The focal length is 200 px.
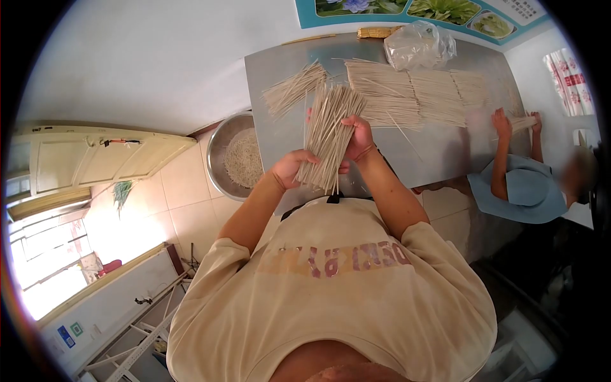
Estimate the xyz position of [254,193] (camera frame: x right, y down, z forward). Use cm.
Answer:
(-11.8, 0.3, 43.8)

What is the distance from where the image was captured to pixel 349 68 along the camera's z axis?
64.1 cm

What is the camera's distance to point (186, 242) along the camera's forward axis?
5.486 feet

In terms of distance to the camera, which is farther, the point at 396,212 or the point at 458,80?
the point at 458,80

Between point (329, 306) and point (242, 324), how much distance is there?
0.356ft

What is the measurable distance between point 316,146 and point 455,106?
69.3 centimetres

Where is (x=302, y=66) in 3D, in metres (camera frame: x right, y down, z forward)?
(-0.015, -0.498, 0.659)

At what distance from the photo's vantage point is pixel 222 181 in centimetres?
152.2

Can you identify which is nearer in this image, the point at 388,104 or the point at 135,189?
the point at 388,104

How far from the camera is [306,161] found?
0.442m

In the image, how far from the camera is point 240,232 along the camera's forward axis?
0.410 m

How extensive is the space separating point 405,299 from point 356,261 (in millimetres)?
99

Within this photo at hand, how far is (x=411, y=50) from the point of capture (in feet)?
1.526

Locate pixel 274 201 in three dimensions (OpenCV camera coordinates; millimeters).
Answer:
(-76, 21, 459)

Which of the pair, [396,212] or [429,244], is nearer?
[429,244]

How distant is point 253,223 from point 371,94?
1.952ft

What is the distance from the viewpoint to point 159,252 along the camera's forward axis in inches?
57.98

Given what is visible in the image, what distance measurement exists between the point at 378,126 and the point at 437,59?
45.3 centimetres

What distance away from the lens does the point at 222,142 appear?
1.553 m

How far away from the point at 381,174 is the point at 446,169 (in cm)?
78.2

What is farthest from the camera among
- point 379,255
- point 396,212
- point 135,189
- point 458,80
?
point 135,189

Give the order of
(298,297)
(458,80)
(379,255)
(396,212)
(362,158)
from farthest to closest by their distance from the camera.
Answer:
(458,80) → (362,158) → (396,212) → (379,255) → (298,297)

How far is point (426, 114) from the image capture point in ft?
2.044
